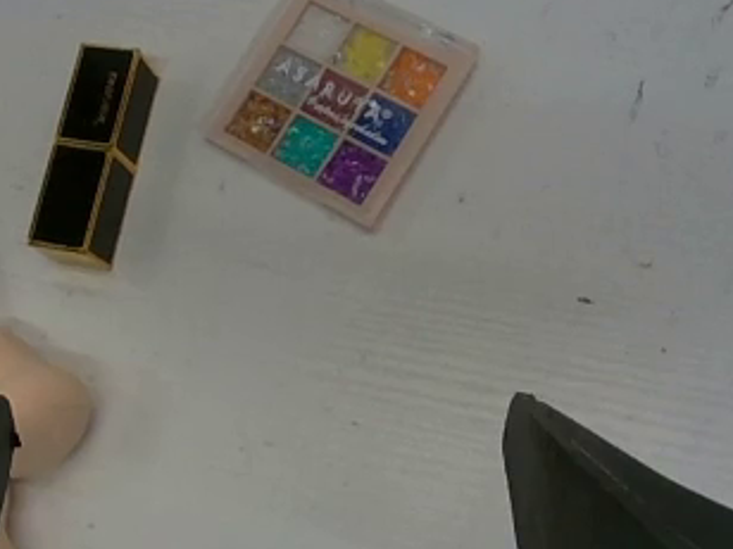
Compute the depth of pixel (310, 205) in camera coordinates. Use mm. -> Looks like 317 millimeters.
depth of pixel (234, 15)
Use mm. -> About 339 millimeters from the camera.
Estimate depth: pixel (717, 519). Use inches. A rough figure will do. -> That's 4 inches.
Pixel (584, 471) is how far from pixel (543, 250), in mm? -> Roughly 194 millimeters.
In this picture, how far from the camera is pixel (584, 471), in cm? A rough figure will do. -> Estimated at 11 centimeters.
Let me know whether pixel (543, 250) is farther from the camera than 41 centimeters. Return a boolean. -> False
